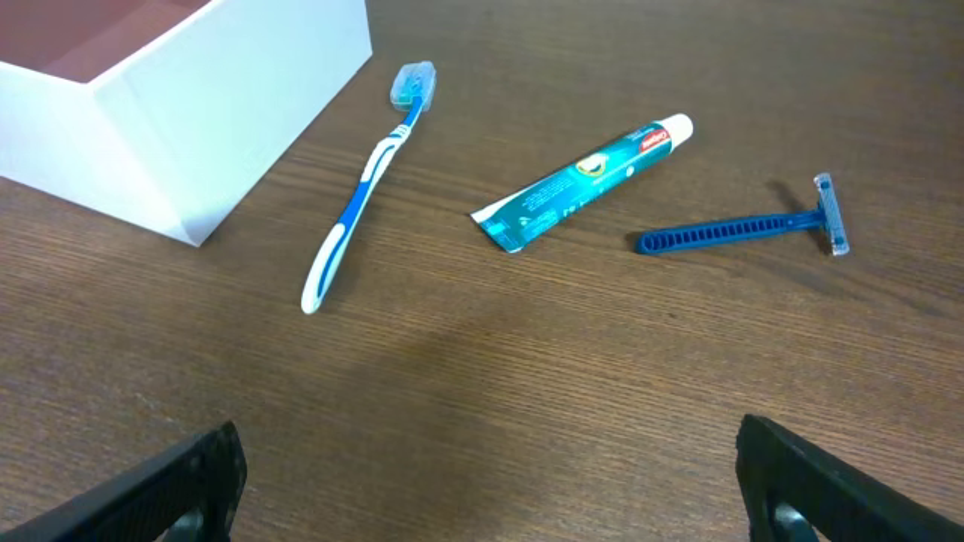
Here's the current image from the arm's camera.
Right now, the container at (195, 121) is 20cm from the gripper tips.
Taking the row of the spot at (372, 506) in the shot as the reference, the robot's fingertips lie above it.
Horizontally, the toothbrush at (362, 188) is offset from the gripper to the left.
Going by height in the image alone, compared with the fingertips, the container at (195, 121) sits higher.
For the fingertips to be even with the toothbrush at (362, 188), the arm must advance 18cm.
